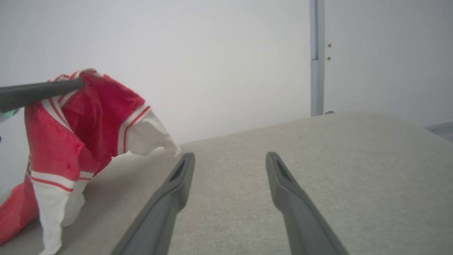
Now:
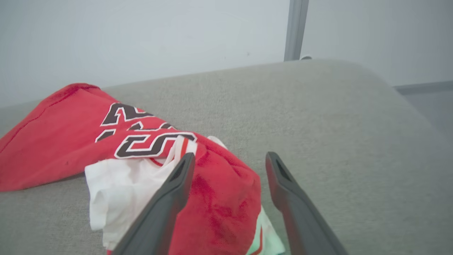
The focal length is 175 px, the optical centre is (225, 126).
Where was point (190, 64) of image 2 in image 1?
[231, 125]
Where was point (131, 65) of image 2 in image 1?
[183, 129]
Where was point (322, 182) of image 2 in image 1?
[388, 208]
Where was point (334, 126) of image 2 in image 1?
[381, 162]
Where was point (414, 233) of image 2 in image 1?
out of view
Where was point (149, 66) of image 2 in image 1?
[198, 128]
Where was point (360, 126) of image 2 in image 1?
[405, 159]
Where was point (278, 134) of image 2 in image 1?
[333, 171]
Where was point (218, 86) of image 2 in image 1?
[267, 138]
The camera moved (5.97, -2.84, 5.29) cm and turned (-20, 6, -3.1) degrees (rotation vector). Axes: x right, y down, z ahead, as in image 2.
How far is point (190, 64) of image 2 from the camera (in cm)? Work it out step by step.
Match in image 1: (231, 125)
Lens distortion: small
With the camera's turn undone = (231, 125) rotated by (20, -6, 3.1) degrees = (214, 61)
Shift in x = 214 - 190 = 24 px
Pixels from centre = 214 - 225 = -11 px
Depth = (focal length * move right - pixels from centre * move ahead) / shift = (175 * 5.97 - (-11) * 5.29) / 24 = (1044.75 - (-58.19)) / 24 = 1102.94 / 24 = 46.0 cm
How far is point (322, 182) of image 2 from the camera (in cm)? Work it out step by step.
Match in image 1: (388, 208)
Lens distortion: too large to triangulate
Depth ~ 17.2 cm
